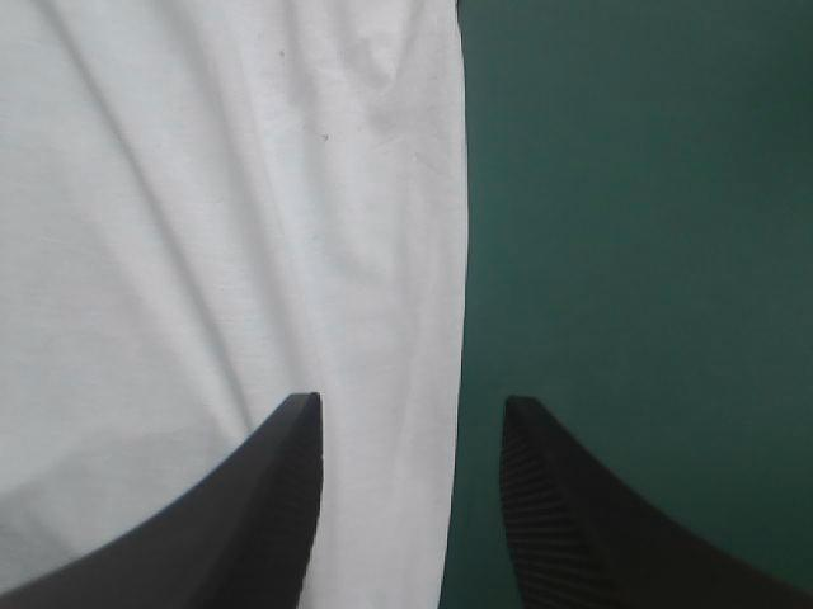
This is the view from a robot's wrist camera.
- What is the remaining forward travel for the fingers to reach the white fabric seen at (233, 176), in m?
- Roughly 0.203 m.
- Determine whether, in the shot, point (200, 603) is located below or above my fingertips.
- In the shot, point (200, 603) is below the fingertips.
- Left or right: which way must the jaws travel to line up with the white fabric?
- Left, that's it.
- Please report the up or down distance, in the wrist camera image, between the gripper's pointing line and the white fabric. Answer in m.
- Go 0.009 m up.
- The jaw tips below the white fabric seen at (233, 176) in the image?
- Yes.
